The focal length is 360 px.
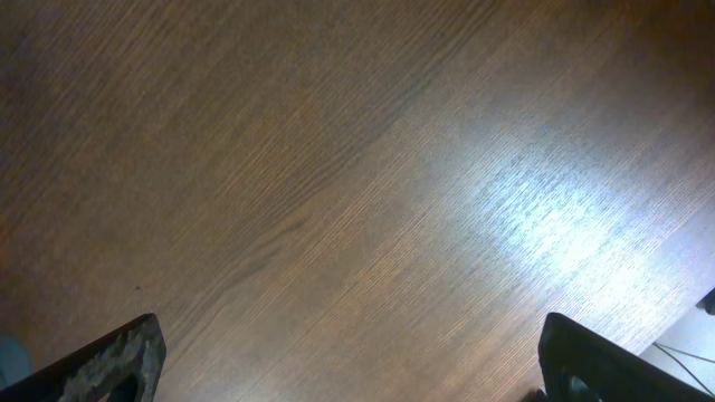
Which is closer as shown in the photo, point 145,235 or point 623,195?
point 145,235

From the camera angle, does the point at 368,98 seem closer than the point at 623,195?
Yes

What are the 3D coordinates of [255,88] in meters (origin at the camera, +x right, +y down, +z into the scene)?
(-0.078, -0.087, 0.284)

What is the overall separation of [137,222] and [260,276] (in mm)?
110

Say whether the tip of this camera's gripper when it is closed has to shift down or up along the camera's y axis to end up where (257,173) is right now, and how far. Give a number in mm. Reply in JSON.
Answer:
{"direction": "up", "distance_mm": 56}

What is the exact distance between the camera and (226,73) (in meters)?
0.279

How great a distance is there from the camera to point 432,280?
342 millimetres

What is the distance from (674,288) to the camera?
1.238 feet

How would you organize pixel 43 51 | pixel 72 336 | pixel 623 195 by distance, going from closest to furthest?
1. pixel 43 51
2. pixel 72 336
3. pixel 623 195

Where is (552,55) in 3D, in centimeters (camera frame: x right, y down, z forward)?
(16.8, -12.3, 30.5)

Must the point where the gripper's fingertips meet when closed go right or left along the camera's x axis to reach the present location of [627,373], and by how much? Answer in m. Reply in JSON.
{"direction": "right", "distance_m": 0.050}

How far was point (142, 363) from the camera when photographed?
84 millimetres

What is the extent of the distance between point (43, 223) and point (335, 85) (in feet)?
0.856

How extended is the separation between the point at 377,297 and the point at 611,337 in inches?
10.37

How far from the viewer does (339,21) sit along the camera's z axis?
0.919ft

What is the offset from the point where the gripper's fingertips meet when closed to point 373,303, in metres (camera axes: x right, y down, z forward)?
(0.018, 0.062, 0.245)

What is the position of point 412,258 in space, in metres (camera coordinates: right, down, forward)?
(0.054, 0.054, 0.334)

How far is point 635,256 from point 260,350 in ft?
1.250

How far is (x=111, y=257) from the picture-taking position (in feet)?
0.991

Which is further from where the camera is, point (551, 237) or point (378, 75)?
point (551, 237)

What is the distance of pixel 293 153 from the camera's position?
11.79 inches

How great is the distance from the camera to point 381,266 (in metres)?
0.332

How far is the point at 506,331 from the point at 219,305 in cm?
28.1

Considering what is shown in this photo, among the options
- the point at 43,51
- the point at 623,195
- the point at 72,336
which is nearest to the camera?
the point at 43,51

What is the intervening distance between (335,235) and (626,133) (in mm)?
282

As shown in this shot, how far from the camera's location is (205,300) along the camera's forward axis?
1.052 ft

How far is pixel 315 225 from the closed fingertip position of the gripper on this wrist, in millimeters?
224
